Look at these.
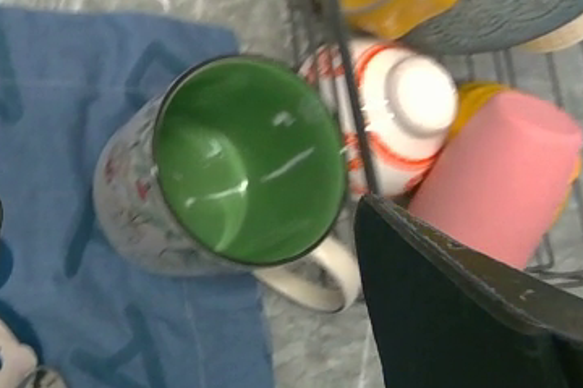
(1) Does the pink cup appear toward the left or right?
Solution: Right.
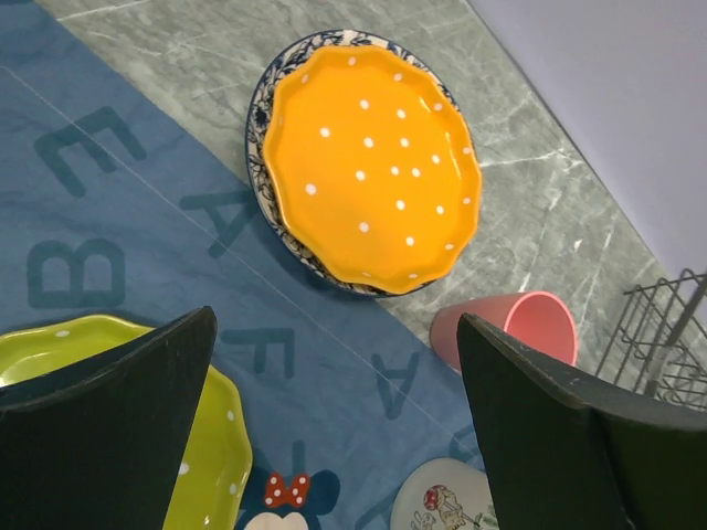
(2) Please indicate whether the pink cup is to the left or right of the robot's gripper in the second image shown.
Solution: Right.
